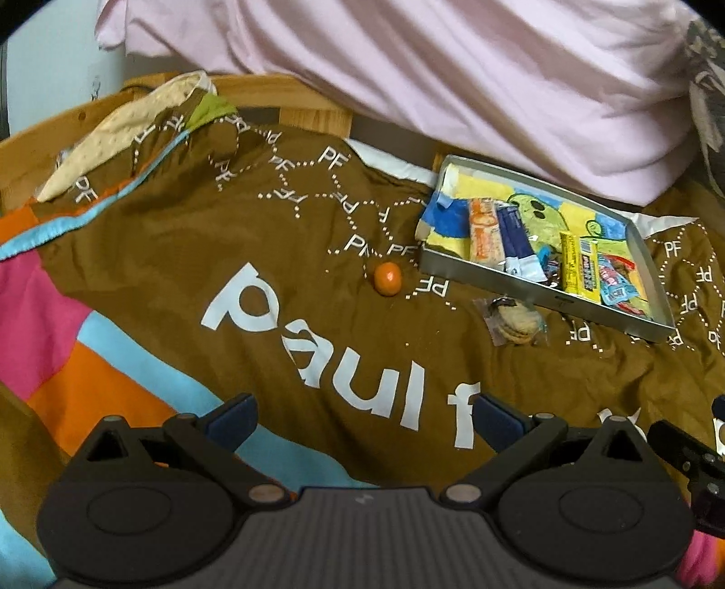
* **point <352, 110> range from camera:** 45.8 centimetres
* **point <241, 302> camera range:** 22.8 centimetres
* **lens-to-point <337, 337> distance:** 26.9 centimetres
